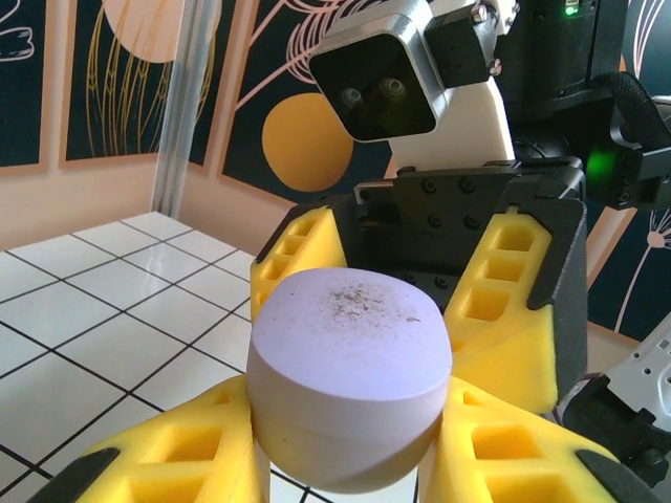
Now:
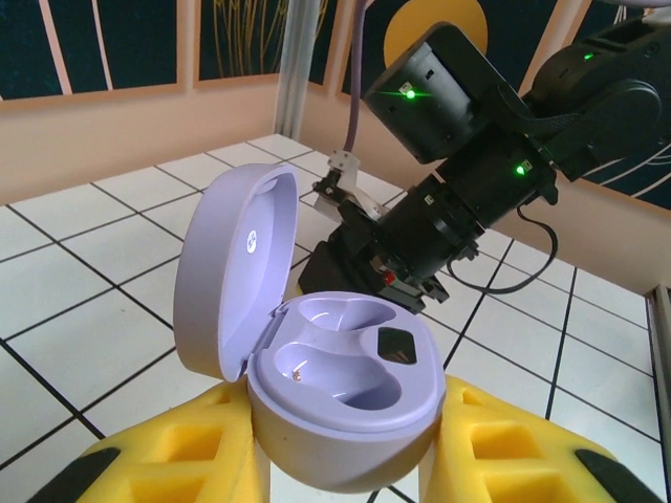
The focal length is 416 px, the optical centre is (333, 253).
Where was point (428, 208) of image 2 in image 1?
moved
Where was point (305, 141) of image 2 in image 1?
[185, 220]
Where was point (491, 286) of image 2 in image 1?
hidden
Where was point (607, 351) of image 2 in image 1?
hidden
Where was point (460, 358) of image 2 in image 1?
hidden
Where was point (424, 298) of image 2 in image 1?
hidden
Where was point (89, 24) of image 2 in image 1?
out of view
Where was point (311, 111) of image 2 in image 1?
[192, 190]
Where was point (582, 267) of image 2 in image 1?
hidden
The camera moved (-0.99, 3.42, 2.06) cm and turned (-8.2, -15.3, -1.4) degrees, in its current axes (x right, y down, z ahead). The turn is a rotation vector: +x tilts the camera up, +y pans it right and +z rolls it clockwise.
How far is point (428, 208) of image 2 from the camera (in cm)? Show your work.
Same point in image 1: it moved, so can't triangulate
Depth by eye ≈ 27.5 cm
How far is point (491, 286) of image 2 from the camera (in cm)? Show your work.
Same point in image 1: hidden, so can't triangulate
Depth by eye ≈ 54.2 cm
